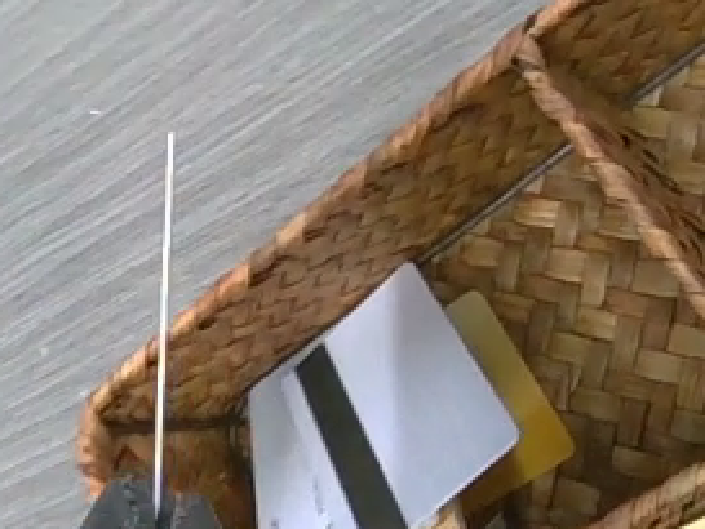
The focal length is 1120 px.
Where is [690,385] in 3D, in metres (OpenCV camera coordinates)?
(0.084, 0.032, 0.298)

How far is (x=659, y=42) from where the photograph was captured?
291 millimetres

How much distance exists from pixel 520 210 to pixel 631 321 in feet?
0.141

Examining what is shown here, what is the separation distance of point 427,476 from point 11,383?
0.204 meters

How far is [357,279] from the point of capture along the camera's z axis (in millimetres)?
321

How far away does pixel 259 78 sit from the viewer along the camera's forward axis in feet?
1.218

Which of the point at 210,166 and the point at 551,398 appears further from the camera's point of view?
the point at 210,166

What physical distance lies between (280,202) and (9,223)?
12.1cm

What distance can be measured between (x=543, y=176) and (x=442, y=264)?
0.037 metres

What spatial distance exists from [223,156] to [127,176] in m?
0.041

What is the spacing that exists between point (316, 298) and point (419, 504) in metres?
0.073

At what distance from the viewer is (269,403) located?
0.334m

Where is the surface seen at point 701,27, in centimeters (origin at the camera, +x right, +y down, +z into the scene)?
(8.3, -5.7, 29.6)

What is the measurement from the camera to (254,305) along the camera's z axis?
0.964 feet

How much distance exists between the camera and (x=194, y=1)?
0.387 metres

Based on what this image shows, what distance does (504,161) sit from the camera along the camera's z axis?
307 millimetres

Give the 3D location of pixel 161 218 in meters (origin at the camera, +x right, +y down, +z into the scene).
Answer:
(-0.067, -0.016, 0.385)

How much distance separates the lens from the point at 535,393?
0.313 metres

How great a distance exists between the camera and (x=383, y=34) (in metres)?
0.352
